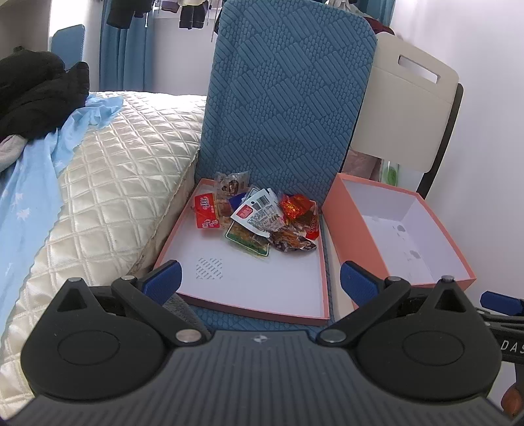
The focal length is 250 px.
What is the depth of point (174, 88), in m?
2.355
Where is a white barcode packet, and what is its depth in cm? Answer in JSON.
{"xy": [258, 215], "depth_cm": 55.1}
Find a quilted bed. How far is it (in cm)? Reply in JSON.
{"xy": [108, 183], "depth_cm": 38.7}
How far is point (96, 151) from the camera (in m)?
0.455
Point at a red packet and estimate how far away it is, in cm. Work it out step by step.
Location: (206, 209)
Edges: (195, 214), (217, 209)
Apparent size = √((217 - 195)² + (214 - 209)²) = 23 px
Physical size ≈ 5.3 cm
Distance from the camera = focal length × physical size / apparent size = 250 × 5.3 / 23 = 57.6 cm
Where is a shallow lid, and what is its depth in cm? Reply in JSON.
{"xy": [262, 288], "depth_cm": 46.1}
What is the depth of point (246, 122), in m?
0.562
